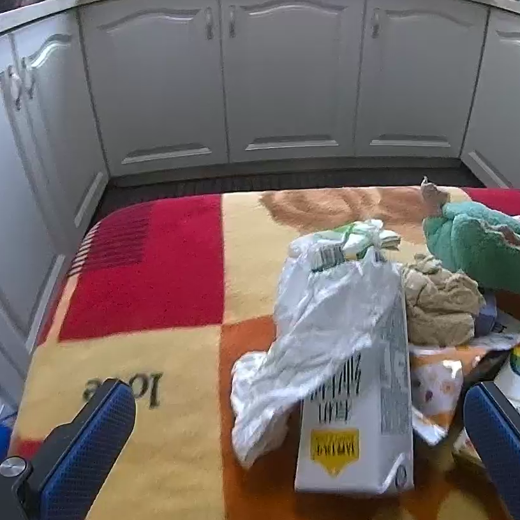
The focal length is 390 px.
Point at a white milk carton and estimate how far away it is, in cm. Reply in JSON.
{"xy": [360, 423], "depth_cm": 16.1}
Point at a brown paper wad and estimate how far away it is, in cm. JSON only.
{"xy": [439, 302], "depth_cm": 20.8}
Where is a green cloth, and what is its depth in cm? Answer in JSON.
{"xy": [490, 251], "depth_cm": 22.6}
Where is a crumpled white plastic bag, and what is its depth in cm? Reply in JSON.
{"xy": [325, 321], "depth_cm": 18.4}
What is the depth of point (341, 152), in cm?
141.1
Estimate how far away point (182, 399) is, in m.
0.228
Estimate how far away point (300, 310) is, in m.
0.205
